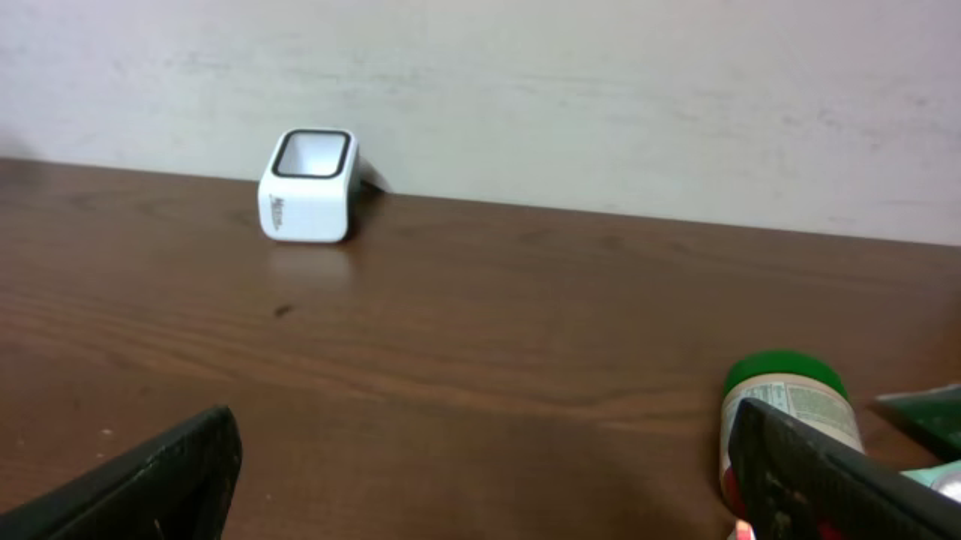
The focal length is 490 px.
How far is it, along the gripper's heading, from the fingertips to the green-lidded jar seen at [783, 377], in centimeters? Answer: Still 14.9cm.
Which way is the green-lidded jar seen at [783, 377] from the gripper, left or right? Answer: Right!
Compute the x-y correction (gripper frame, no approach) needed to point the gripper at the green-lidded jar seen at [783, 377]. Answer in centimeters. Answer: It's 17.0cm right and 9.6cm down in the gripper's frame.
